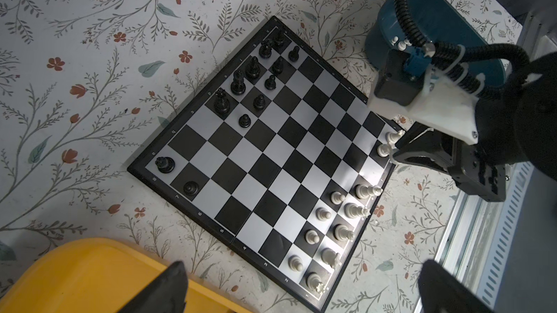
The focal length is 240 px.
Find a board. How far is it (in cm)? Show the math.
Position in the image: (268, 171)
Edge pixels: (223, 242), (348, 81)
Size in the image = sqrt((348 - 223)^2 + (242 - 81)^2) = 204 px
Real size ≈ 27.8 cm
Depth = focal length * real size / size in the image = 240 * 27.8 / 204 = 32.7 cm
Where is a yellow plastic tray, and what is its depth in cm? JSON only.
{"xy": [76, 287], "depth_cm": 24.2}
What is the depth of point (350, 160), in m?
0.350
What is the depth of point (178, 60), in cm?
32.7
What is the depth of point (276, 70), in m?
0.344
